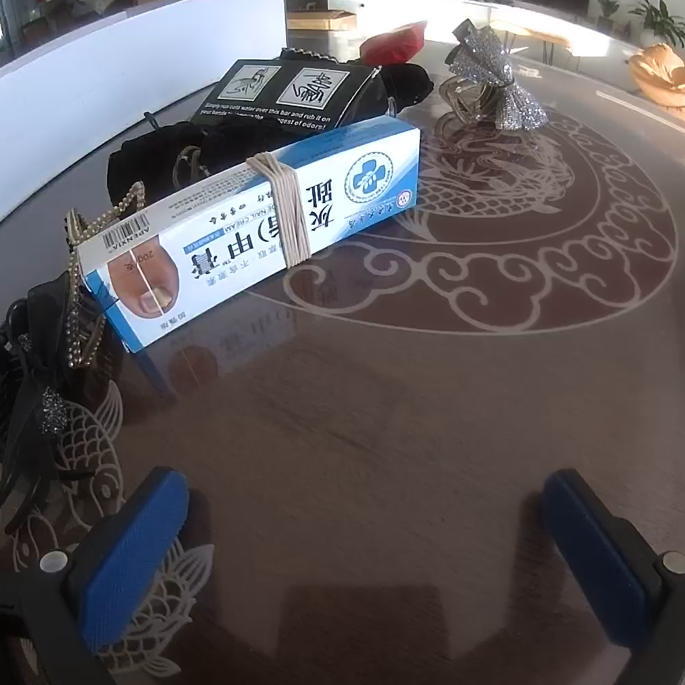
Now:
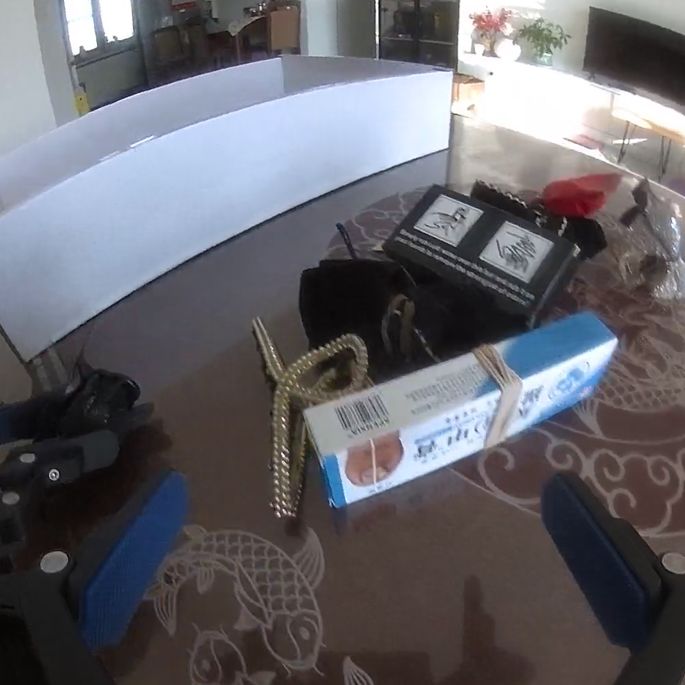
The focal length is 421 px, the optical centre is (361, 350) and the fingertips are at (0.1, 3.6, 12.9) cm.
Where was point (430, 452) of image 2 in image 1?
[212, 267]
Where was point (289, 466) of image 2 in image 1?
[79, 315]
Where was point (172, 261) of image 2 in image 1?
[20, 197]
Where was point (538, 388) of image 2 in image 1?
[326, 184]
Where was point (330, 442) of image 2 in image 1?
[92, 262]
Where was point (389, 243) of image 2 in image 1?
[195, 118]
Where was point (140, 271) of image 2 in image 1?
out of view
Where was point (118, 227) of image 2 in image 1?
out of view
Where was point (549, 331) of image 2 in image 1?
[334, 133]
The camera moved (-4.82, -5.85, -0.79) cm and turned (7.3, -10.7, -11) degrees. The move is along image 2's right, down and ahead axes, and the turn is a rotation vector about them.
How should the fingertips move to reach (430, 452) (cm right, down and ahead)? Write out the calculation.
Same point in image 1: (212, 267)
Lens distortion: small
With the camera's turn undone = (212, 267) rotated by (-7.3, 10.7, 11) degrees = (310, 306)
Shift in y = 306 - 452 = -146 px
Pixels from centre = 306 - 350 = -44 px
Depth = (focal length · move down - pixels from centre · move ahead) / shift = (421 · (-5.85) - (-44) · (-0.79)) / (-146) = (-2462.85 - 34.76) / (-146) = -2497.61 / (-146) = 17.1 cm
Right of the camera ≈ 2.9 cm
Down from the camera ≈ 4.3 cm
Offset = (right, down, depth) - fingertips = (2.9, 4.3, 17.1) - (0.1, 3.6, 12.9) = (2.8, 0.7, 4.2) cm
If I closed now, would that point be between the fingertips? no
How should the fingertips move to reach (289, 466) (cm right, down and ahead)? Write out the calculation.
Same point in image 1: (79, 315)
Lens distortion: too large to triangulate
Estimated depth ≈ 16.2 cm
Right of the camera ≈ -2.9 cm
Down from the camera ≈ 4.6 cm
Offset = (right, down, depth) - fingertips = (-2.9, 4.6, 16.2) - (0.1, 3.6, 12.9) = (-3.0, 1.0, 3.3) cm
If I closed now, would that point be between the fingertips? no
